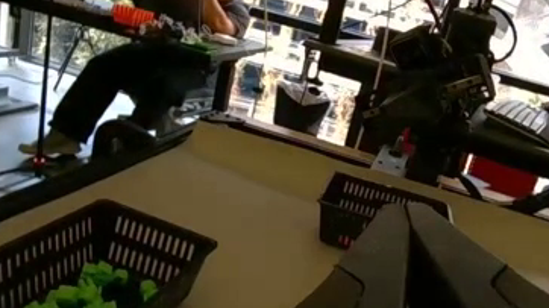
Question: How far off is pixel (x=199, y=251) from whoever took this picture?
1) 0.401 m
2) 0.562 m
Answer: 1) 0.401 m

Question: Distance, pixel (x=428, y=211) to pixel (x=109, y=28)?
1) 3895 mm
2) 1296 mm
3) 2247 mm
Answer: 3) 2247 mm

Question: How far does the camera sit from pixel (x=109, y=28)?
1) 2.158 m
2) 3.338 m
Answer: 1) 2.158 m

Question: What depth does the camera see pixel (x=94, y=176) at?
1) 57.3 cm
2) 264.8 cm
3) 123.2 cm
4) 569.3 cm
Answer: 1) 57.3 cm

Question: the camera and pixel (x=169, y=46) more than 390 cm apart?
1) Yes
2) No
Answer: 2) No

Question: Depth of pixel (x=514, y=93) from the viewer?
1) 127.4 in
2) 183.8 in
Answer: 1) 127.4 in

